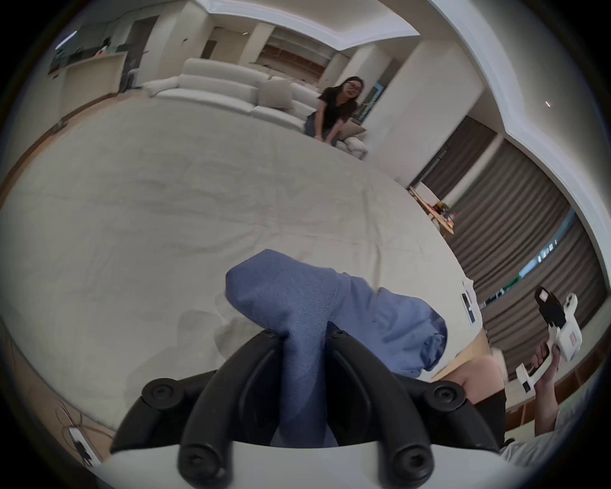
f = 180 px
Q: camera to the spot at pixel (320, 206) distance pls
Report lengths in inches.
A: 18.1in
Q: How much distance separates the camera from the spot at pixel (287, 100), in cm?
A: 167.8cm
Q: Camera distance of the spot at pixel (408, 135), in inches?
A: 62.4in
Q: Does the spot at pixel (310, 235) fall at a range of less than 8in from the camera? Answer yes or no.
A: No
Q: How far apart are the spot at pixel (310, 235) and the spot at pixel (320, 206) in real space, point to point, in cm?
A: 12.2cm
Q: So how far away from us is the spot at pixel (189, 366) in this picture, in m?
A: 0.147m
